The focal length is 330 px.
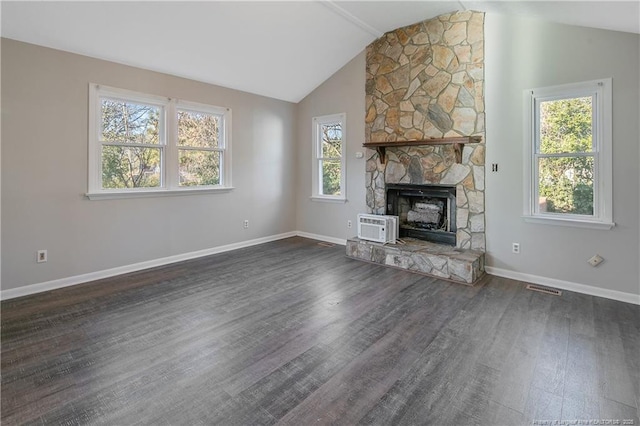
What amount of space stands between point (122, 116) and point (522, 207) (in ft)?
16.5

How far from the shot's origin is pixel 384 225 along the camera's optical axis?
4.80 metres

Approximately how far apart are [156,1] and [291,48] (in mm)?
1954

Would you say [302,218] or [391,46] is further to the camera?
[302,218]

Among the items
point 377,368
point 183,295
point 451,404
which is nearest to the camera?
point 451,404

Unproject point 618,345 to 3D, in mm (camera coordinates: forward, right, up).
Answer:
(2504, 2254, -1001)

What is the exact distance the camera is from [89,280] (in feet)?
12.8

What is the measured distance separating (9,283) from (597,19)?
6.27 meters

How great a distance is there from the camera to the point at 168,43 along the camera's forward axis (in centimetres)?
396

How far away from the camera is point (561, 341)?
258 centimetres

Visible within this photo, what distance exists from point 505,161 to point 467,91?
3.46ft

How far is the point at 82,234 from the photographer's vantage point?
386 centimetres

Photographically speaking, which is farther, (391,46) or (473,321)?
(391,46)

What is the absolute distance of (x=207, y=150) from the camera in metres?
5.13

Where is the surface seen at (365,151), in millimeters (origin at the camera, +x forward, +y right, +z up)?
(5496, 754, 1019)

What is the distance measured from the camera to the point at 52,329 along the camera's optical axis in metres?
2.74

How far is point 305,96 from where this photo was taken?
20.7 feet

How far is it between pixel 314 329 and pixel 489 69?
3780 mm

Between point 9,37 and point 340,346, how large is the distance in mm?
4274

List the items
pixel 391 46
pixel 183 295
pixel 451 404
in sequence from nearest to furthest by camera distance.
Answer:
pixel 451 404, pixel 183 295, pixel 391 46

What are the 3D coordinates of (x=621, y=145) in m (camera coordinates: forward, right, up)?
(3.31, 3.01, 0.67)

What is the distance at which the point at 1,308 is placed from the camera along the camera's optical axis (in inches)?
123

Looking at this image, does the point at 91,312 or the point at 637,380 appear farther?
the point at 91,312
